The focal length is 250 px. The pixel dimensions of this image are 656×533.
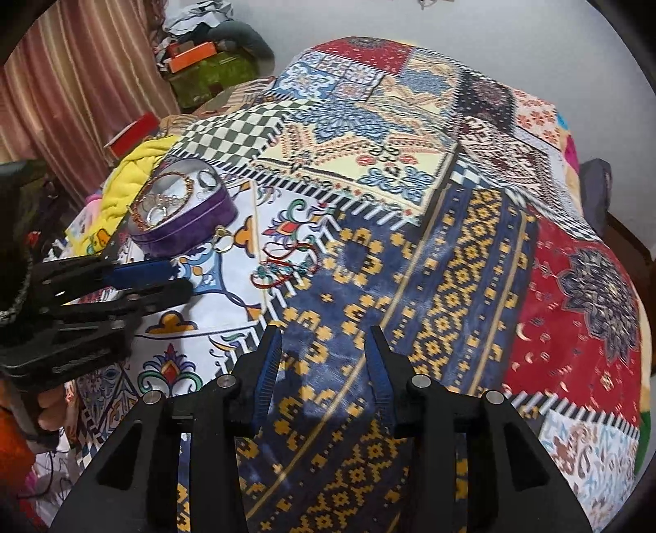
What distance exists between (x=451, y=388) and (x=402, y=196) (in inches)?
5.23

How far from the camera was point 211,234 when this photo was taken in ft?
0.649

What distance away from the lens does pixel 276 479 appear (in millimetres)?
103

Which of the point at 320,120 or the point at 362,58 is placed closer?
the point at 320,120

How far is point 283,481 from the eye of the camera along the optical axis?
103mm

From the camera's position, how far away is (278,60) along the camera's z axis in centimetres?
122.1

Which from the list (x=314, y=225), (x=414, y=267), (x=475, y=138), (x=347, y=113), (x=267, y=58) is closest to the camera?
(x=414, y=267)

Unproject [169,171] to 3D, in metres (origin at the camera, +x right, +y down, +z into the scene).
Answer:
(-0.154, -0.102, 0.212)

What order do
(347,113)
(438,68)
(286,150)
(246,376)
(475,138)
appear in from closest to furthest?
(246,376) → (286,150) → (347,113) → (475,138) → (438,68)

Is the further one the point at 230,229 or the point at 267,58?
the point at 267,58

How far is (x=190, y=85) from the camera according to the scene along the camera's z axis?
3.649ft

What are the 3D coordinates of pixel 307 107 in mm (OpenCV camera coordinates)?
(-15, -203, 267)

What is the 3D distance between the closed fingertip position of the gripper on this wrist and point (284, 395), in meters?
0.040

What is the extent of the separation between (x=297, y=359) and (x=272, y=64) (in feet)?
6.059

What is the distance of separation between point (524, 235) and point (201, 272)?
0.249 meters

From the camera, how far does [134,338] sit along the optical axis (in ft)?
0.464

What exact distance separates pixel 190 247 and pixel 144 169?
1.236ft

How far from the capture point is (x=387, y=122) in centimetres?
22.4

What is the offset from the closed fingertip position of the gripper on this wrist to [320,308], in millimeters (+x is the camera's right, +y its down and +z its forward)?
(-1, -13, 31)

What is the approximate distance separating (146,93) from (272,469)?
198.8 centimetres

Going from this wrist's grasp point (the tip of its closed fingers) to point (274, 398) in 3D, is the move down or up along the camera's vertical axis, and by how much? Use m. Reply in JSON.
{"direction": "down", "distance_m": 0.036}

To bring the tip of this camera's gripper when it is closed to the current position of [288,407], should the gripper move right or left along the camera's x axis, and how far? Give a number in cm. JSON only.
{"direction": "left", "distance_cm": 1.9}

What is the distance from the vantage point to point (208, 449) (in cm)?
4.7

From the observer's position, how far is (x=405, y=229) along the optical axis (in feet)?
0.546

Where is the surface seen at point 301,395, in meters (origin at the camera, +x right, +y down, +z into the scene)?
(-0.010, 0.070, 0.131)

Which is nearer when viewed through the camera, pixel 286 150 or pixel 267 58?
pixel 286 150
